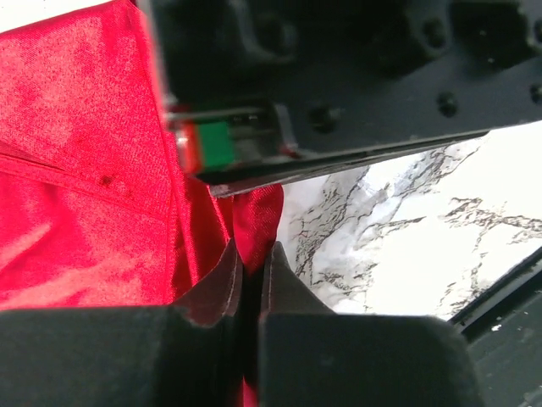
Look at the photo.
Q1. Depth to the point at [73, 251], please.
[A] 7.4 cm
[B] 16.0 cm
A1. [B]

Q2. Depth to the point at [215, 259], please.
[A] 38.2 cm
[B] 15.0 cm
[C] 24.0 cm
A2. [B]

Q3. What's the camera depth reading for the point at [338, 283]?
[A] 15.9 cm
[B] 39.9 cm
[C] 25.2 cm
[D] 10.0 cm
A3. [A]

Q4. I'm wondering how far the point at [462, 289] is from the point at [338, 283].
[A] 5.9 cm
[B] 3.9 cm
[C] 9.0 cm
A4. [A]

